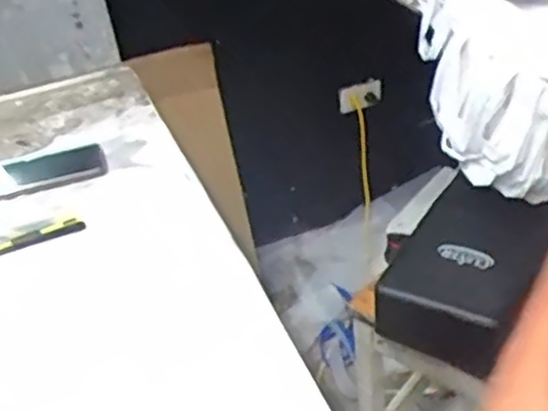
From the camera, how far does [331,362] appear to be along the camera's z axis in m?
1.632

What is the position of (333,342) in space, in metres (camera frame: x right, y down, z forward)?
(0.141, 0.320, 1.683)

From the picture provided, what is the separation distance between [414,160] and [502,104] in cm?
96.7

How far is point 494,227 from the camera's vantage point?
109.6 cm

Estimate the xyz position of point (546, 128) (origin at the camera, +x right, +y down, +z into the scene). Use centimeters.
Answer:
(39.2, -11.1, 102.0)

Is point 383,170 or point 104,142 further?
point 383,170

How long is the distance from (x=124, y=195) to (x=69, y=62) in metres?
0.633

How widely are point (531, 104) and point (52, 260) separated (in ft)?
2.222

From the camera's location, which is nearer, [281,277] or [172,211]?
[172,211]

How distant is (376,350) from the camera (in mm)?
1202

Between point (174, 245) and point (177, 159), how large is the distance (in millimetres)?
141

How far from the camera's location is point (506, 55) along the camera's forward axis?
102.1 cm

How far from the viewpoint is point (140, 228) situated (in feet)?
2.840

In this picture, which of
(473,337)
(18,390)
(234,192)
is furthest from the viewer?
(234,192)

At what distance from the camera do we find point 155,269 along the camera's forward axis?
82.5cm

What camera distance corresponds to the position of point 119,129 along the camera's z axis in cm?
105.4

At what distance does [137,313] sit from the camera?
803 millimetres

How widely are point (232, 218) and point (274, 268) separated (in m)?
0.174

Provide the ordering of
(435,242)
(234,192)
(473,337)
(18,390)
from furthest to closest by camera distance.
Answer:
(234,192) → (435,242) → (473,337) → (18,390)

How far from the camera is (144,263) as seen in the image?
2.722 ft

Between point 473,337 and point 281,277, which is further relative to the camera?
point 281,277

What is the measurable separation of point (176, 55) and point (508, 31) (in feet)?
2.299

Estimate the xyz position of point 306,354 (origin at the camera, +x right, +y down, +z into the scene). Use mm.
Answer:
(77, 350, 1693)
